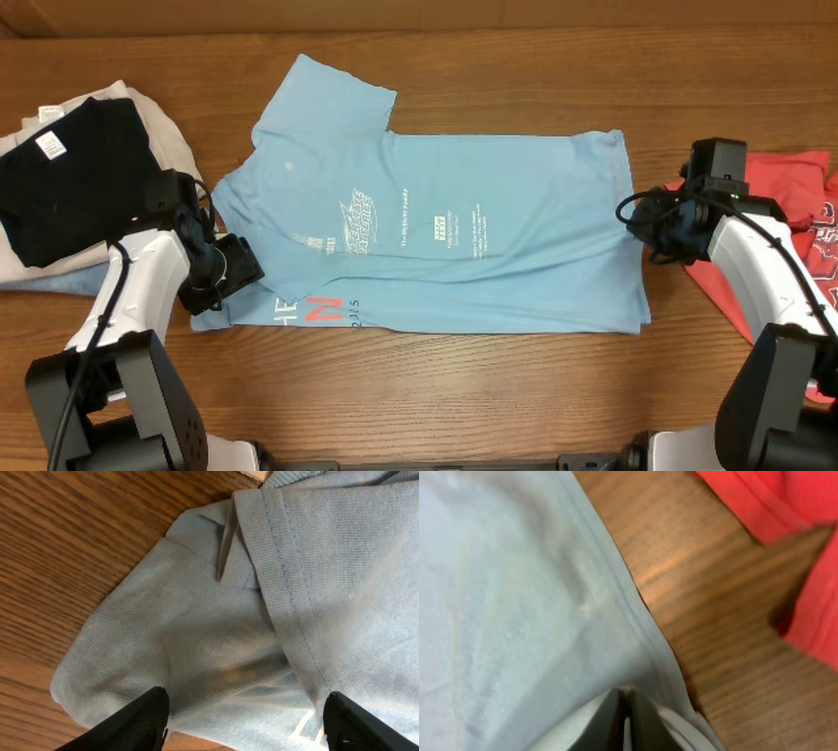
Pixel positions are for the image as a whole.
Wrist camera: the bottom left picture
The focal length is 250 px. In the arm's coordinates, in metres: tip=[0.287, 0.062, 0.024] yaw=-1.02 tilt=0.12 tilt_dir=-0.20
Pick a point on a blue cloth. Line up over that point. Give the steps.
Blue cloth: pixel (310, 587)
Spot straight below the gripper: (242, 670)
Offset right in the picture ≈ 0.025 m
Offset up in the picture ≈ 0.040 m
Picture right, in the arm's axes = (cos(yaw), sin(yaw)) = (cos(-1.02), sin(-1.02)) = (0.523, -0.852)
Picture up, in the arm's axes = (-sin(yaw), cos(yaw)) = (0.852, 0.523)
Move = offset right · picture right + offset up · picture up = 0.025 · (0.523, -0.852) + 0.040 · (0.852, 0.523) = (0.047, 0.000) m
New position = tip + move = (0.287, 0.062) + (0.047, 0.000) = (0.334, 0.062) m
Distance to move = √(0.047² + 0.000²) = 0.047 m
Lined up before the move (within 0.02 m)? 0.047 ≥ 0.02, so no
